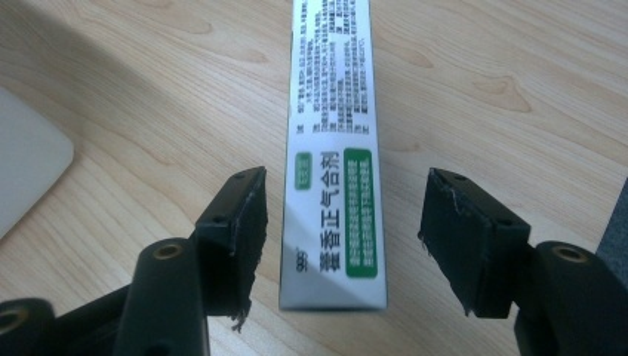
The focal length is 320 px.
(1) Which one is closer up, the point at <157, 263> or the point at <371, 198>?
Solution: The point at <157, 263>.
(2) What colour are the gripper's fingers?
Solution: The gripper's fingers are black.
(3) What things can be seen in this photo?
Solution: A long box with printed text, two gripper fingers, a wood-grain surface, a pale rounded object at the left edge and a dark grey area at the right edge.
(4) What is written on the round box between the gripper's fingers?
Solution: The box is rectangular, with Chinese text.
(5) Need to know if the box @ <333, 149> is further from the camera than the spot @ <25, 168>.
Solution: No.
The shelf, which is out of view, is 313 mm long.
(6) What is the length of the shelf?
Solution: 313 mm
